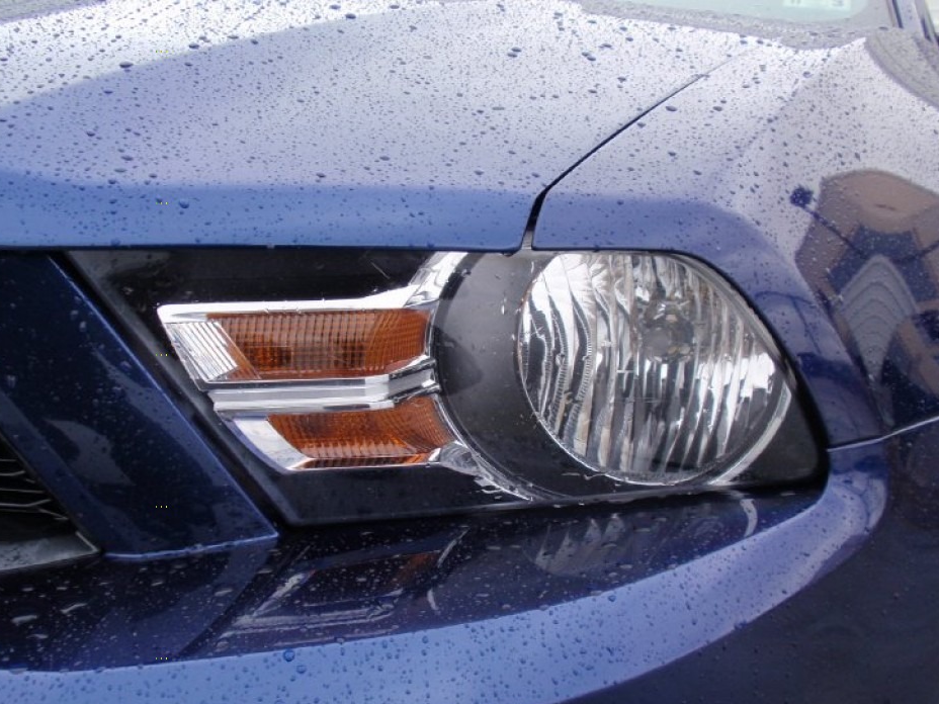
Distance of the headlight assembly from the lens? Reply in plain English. About 991 millimeters from the camera.
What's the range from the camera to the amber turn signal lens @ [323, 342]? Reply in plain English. Its depth is about 964 millimeters.
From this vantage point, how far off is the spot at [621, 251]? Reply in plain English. That's 965 millimeters.
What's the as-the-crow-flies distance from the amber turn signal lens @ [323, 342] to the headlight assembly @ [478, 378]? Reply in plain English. Approximately 103 millimeters.
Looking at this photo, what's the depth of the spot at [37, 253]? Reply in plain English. It's 937 millimeters away.
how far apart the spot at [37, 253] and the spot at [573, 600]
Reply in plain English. They're about 382 millimeters apart.
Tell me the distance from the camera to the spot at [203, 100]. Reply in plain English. 1014 millimeters from the camera.
